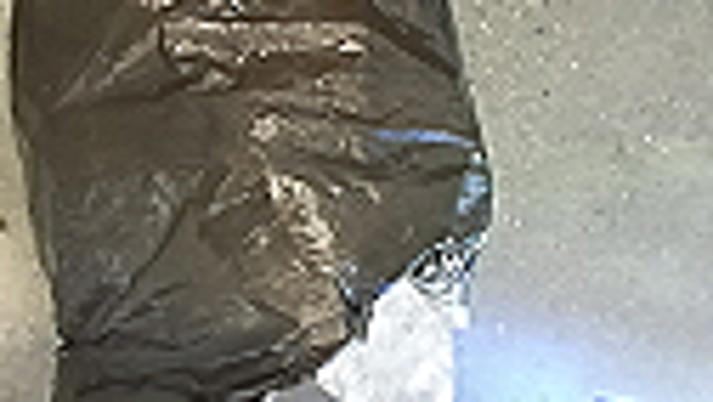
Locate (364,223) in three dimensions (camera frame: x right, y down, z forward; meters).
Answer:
(0.004, 0.010, 0.227)

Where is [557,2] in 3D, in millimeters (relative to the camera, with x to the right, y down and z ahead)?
(232, -229, 592)

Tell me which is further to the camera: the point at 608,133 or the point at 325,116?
the point at 608,133

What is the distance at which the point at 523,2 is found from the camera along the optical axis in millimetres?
565

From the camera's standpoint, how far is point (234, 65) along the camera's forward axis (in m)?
0.21

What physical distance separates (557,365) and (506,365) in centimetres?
9.6

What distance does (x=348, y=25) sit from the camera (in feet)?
0.78

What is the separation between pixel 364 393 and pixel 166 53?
0.18 m

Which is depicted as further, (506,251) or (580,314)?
(580,314)

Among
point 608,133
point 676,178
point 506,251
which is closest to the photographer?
point 506,251

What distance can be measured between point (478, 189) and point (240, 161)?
0.465ft

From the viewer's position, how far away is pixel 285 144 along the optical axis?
0.707 ft

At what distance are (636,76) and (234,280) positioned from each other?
2.187ft

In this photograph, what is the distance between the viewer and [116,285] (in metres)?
0.24

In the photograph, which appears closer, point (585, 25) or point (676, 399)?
point (585, 25)

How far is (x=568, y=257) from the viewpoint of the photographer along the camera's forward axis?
66.6cm

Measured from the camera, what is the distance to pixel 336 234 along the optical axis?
219 millimetres

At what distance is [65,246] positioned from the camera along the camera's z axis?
255mm

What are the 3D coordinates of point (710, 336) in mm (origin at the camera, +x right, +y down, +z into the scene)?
(591, 227, 878)

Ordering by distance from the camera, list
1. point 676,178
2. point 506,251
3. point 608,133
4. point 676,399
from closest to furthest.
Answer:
1. point 506,251
2. point 608,133
3. point 676,178
4. point 676,399

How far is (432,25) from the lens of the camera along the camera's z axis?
0.883ft

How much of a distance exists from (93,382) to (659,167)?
756 millimetres

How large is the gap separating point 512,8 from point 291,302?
18.56 inches
